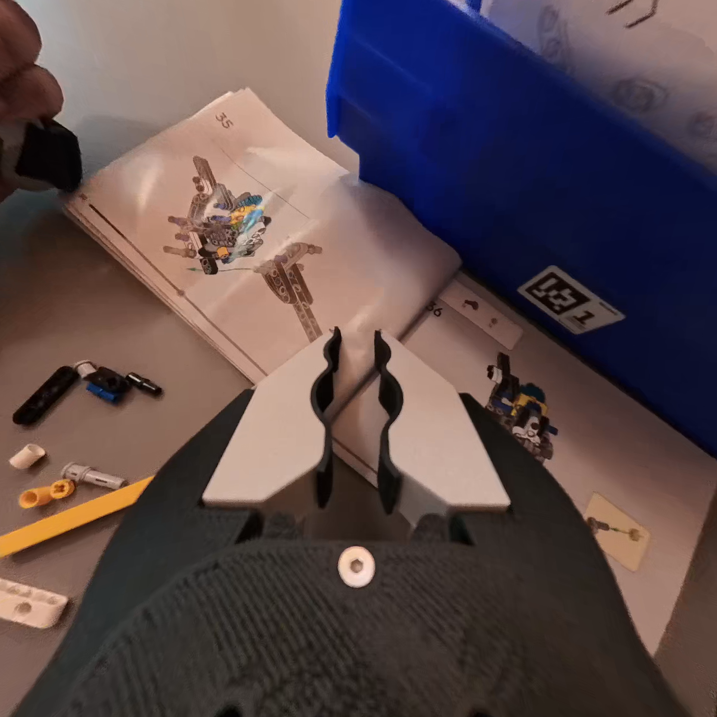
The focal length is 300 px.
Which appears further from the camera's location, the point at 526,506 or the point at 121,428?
the point at 121,428

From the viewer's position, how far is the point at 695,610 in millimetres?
152

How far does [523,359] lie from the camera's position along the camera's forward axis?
0.17 metres

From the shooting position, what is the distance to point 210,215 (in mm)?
170

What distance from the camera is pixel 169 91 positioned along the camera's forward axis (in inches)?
7.55

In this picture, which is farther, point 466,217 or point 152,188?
point 152,188

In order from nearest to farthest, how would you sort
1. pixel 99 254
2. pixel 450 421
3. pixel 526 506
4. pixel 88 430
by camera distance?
pixel 526 506 → pixel 450 421 → pixel 88 430 → pixel 99 254

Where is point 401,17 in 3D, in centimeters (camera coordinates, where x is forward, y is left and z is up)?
(9.6, -1.4, 10.9)

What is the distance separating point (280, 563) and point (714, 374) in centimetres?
18.4

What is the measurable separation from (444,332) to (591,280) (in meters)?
0.07

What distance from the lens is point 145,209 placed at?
0.17 m

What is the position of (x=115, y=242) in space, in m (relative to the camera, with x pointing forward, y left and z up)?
(0.159, 0.128, 0.061)

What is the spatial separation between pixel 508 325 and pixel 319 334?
0.11m

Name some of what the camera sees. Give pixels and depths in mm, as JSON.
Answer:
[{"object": "small lego model", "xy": [520, 411], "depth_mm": 164}, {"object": "open instruction booklet", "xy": [248, 232], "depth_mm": 170}]

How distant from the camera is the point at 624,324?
0.14 metres

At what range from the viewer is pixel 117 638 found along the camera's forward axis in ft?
0.14

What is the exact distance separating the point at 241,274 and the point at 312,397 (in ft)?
0.34

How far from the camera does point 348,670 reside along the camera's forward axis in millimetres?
40
